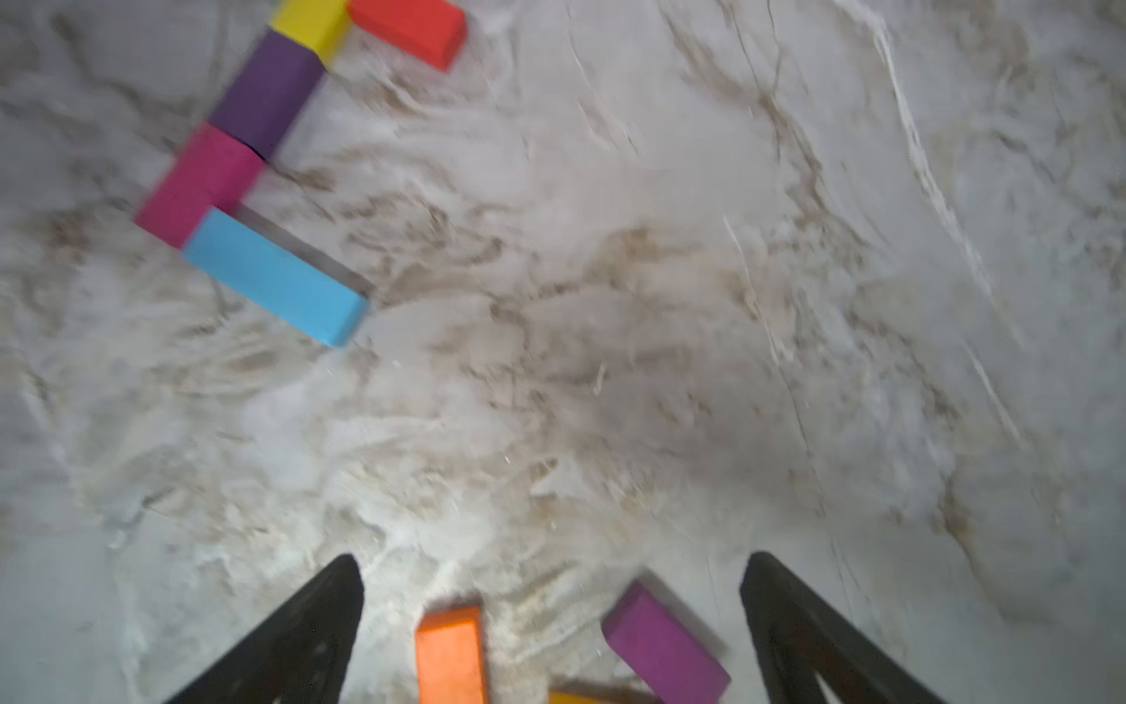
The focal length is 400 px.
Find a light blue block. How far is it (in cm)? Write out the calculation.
Position in the image: (229, 250)
Edges: (195, 231), (355, 327)
Apparent span = √((355 - 195)² + (327 - 231)²) = 187 px
Real span ≈ 9.1 cm
Depth = focal length × real span / apparent span = 400 × 9.1 / 187 = 19.5 cm
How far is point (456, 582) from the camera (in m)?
0.200
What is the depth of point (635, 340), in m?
0.222
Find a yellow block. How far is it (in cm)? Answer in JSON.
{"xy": [311, 25], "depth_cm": 21.8}
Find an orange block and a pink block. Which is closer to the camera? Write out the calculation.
Orange block: pixel (447, 639), depth ≈ 18.3 cm
Pink block: pixel (217, 169), depth ≈ 20.4 cm
Comparison: 18.3 < 20.4
Answer: orange block
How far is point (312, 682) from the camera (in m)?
0.079
